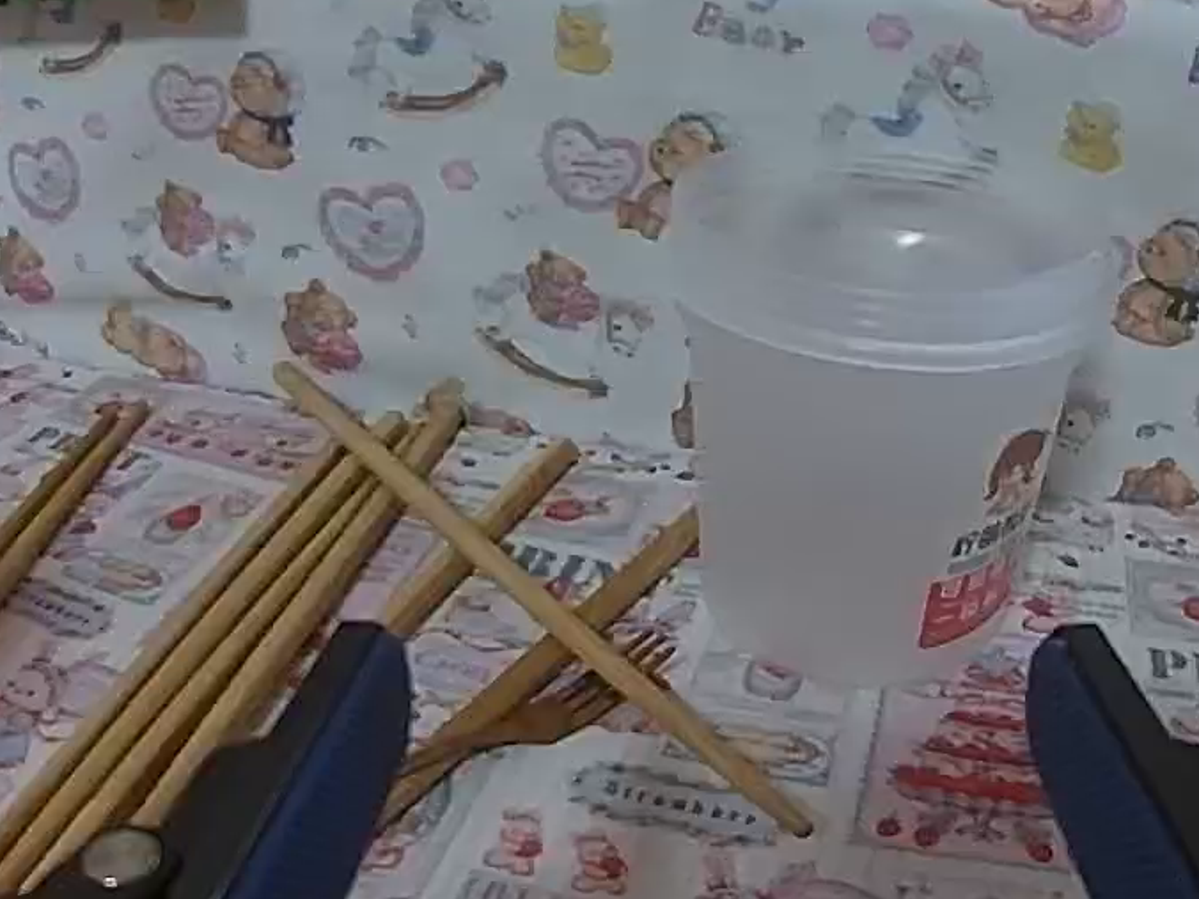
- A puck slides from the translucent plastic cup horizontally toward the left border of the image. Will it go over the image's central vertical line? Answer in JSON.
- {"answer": "yes"}
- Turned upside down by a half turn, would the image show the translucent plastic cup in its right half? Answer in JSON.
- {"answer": "no"}
